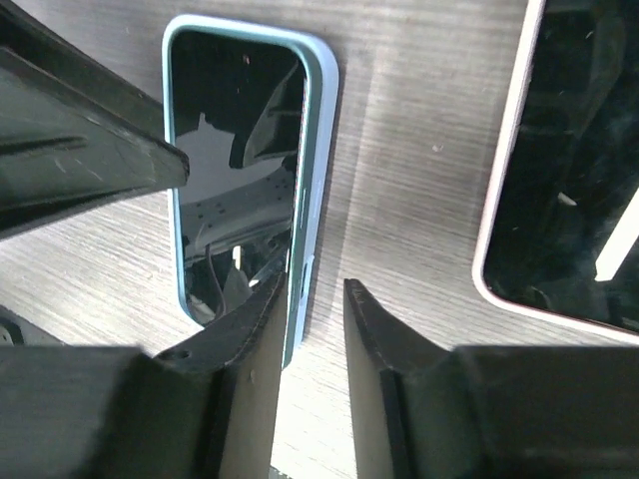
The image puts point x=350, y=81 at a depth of 0.139 m.
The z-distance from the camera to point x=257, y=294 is 0.119 m.
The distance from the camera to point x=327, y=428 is 0.221 m.
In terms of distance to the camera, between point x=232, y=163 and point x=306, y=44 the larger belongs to point x=232, y=163.
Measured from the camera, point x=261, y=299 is 0.114 m away.
